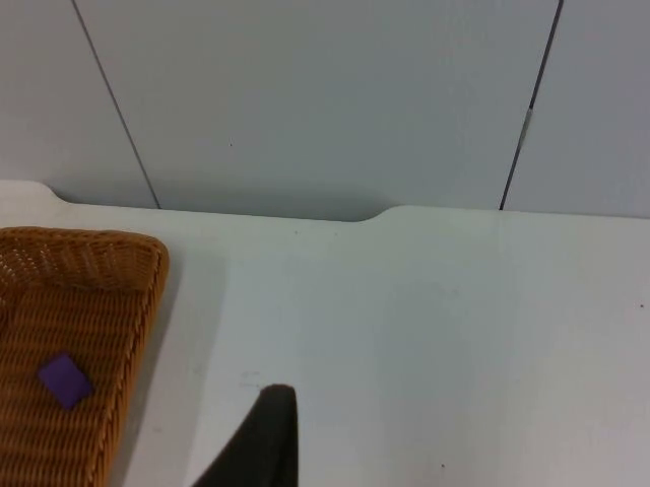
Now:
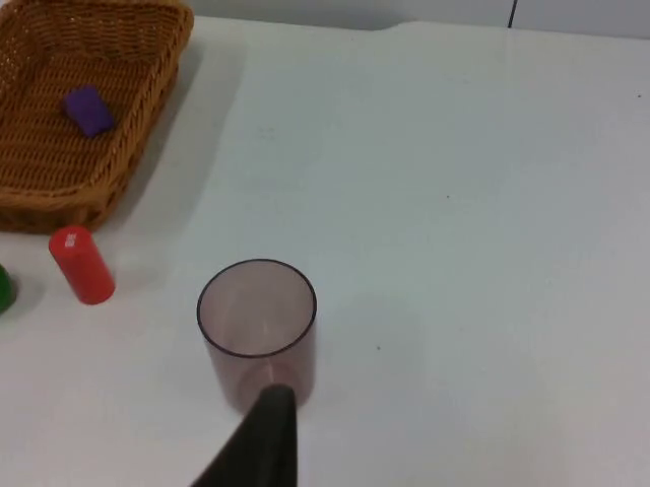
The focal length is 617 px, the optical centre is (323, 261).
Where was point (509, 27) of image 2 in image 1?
[501, 210]
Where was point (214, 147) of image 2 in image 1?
[199, 406]
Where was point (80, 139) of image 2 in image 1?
[59, 409]
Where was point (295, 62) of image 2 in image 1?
[278, 272]
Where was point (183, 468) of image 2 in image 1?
out of view
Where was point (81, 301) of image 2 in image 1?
out of view
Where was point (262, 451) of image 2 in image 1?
on the gripper
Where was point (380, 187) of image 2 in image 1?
[375, 455]
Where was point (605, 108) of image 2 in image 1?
[608, 321]
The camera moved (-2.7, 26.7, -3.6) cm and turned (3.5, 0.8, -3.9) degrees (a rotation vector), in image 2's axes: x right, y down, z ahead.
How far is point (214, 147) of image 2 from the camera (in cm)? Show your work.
Same point in image 1: (199, 406)
Lens distortion: small
Corrected for the turn = (199, 406) rotated by (-3.5, -0.8, 3.9) degrees = (177, 438)
Shift in y = 438 - 147 = 291 px
Pixels from centre = 438 - 261 = 177 px
Depth = (focal length * move down - pixels from centre * move ahead) / shift = (617 * 26.7 - 177 * (-3.6)) / 291 = (16473.9 - (-637.2)) / 291 = 17111.1 / 291 = 58.8 cm
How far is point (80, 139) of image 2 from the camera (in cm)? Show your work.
Same point in image 1: (59, 409)
Lens distortion: small
Corrected for the turn = (59, 409) rotated by (-3.5, -0.8, 3.9) degrees = (33, 431)
Shift in y = 431 - 139 = 292 px
Pixels from centre = 431 - 261 = 170 px
Depth = (focal length * move down - pixels from centre * move ahead) / shift = (617 * 26.7 - 170 * (-3.6)) / 292 = (16473.9 - (-612)) / 292 = 17085.9 / 292 = 58.5 cm
